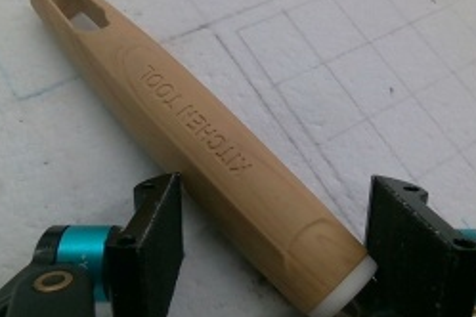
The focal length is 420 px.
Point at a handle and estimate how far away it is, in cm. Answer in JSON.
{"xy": [270, 214], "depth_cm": 9.6}
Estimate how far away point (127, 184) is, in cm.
11.3
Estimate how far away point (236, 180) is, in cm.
9.8
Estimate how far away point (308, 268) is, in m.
0.092
